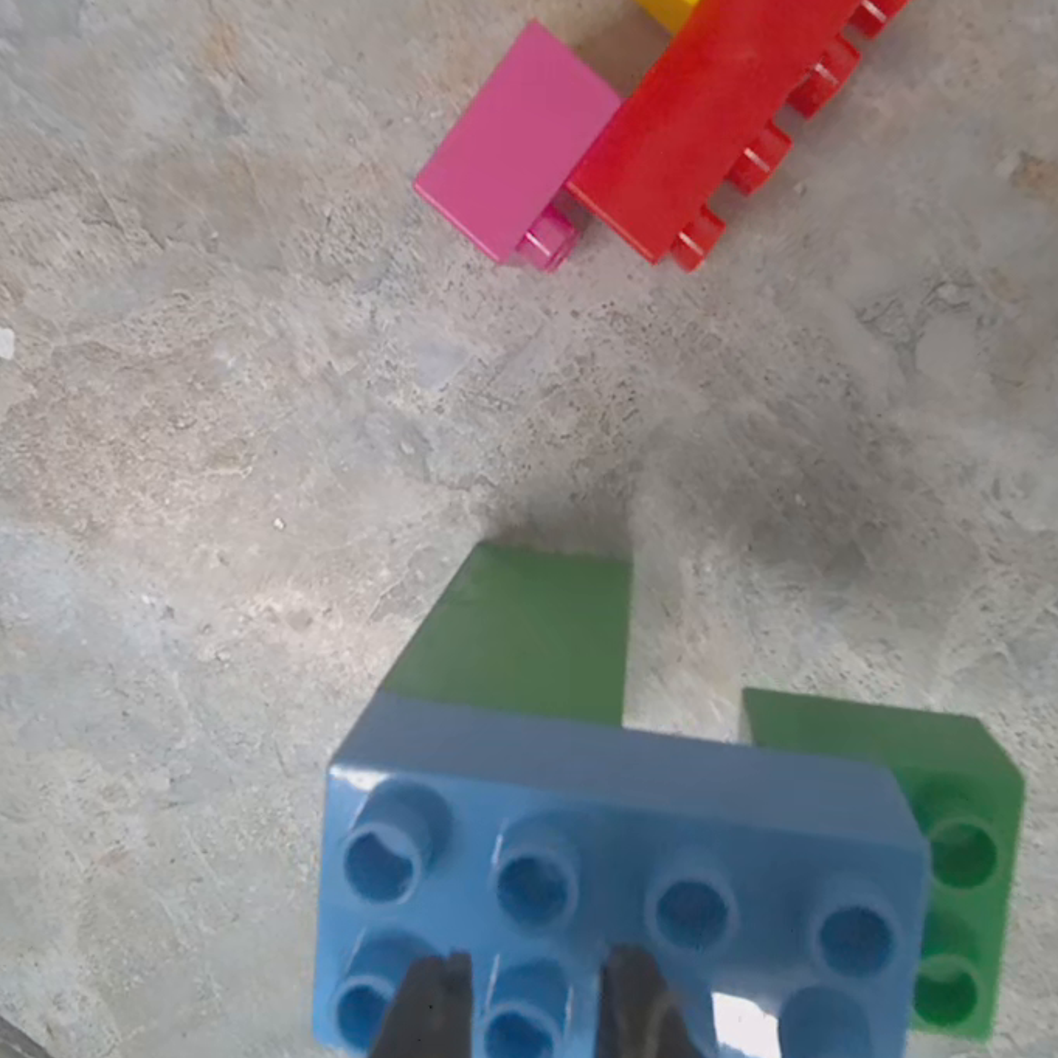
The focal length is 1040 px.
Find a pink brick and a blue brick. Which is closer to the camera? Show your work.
Pink brick: pixel (494, 180), depth: about 17.0 cm
Blue brick: pixel (525, 840), depth: about 10.2 cm
Compare the depths: 10.2 < 17.0
Closer: blue brick
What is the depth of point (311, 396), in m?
0.209
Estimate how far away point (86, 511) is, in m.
0.218
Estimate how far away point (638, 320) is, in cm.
20.0
